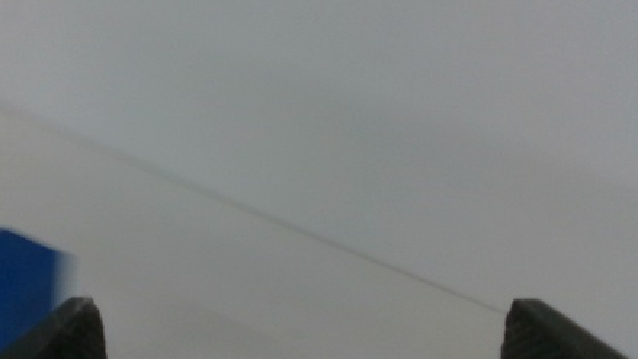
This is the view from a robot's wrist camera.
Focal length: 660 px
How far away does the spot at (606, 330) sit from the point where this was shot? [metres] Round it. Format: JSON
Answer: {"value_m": 0.62}
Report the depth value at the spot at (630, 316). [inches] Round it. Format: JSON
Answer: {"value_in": 24}
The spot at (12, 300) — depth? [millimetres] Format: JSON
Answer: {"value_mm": 339}
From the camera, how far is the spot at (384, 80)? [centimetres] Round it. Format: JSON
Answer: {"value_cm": 58}
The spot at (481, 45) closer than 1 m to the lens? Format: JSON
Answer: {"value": true}
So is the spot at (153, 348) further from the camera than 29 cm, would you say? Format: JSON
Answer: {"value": true}
